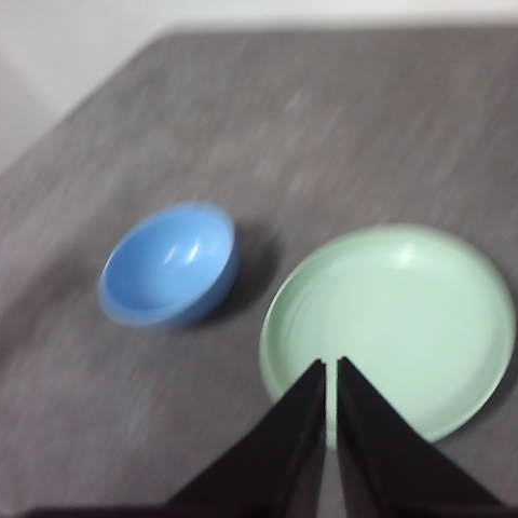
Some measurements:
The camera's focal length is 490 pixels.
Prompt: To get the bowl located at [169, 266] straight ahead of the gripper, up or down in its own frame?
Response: down

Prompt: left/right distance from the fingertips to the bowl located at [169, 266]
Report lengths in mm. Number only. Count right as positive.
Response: -168

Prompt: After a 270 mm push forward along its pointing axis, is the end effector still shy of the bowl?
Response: yes

